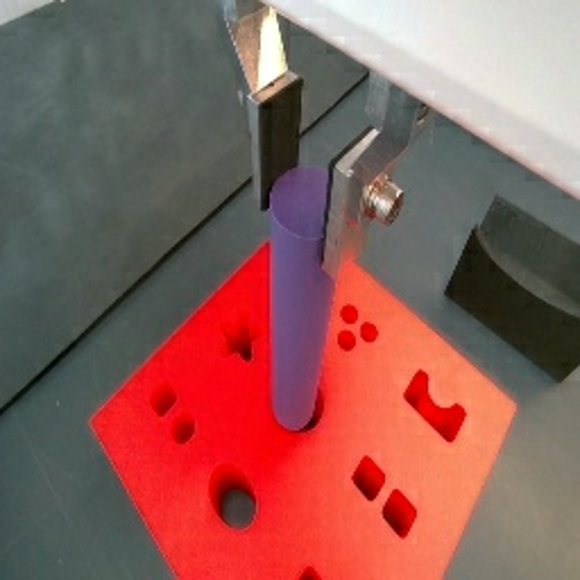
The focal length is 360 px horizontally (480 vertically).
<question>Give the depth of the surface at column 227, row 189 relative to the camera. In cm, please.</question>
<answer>43.8 cm</answer>
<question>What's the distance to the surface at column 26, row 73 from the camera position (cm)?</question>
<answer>31.5 cm</answer>
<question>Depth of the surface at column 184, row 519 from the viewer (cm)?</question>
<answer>23.4 cm</answer>
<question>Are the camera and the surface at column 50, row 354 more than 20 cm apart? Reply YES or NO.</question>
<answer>YES</answer>
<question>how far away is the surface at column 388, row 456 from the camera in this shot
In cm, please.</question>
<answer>25.3 cm</answer>
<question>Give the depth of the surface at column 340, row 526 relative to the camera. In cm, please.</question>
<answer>23.2 cm</answer>
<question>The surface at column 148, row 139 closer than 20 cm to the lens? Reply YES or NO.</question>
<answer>NO</answer>
